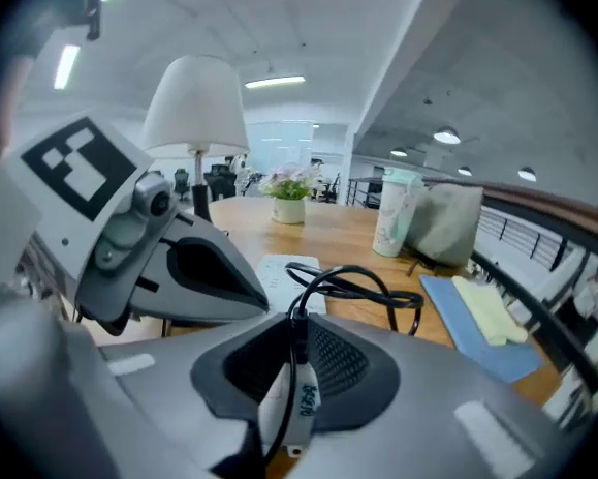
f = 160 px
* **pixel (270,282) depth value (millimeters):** 187
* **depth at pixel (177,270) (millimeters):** 90
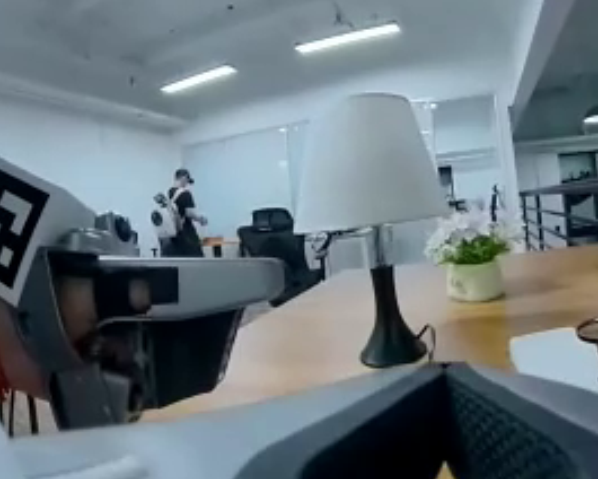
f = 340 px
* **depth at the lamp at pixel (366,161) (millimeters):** 383
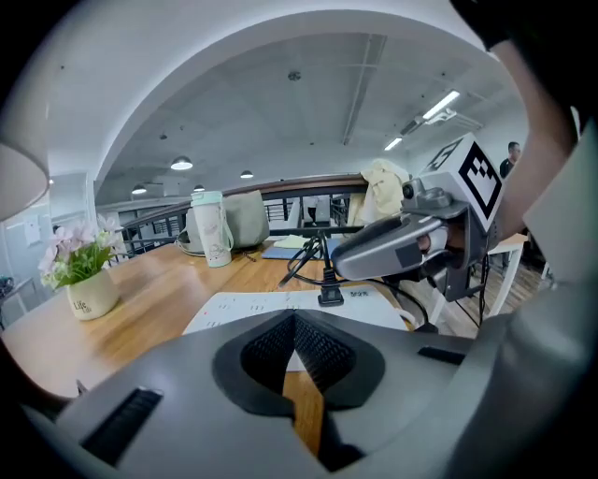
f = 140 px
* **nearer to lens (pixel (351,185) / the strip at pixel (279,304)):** strip at pixel (279,304)
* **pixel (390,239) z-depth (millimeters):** 108
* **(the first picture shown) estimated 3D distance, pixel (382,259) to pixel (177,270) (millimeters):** 350
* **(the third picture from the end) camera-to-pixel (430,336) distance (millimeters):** 138
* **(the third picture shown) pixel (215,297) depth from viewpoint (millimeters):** 168
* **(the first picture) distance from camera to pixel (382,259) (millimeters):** 316
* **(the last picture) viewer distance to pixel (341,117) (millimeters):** 3088
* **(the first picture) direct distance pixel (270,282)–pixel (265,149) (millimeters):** 4537
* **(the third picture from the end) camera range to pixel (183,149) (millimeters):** 243
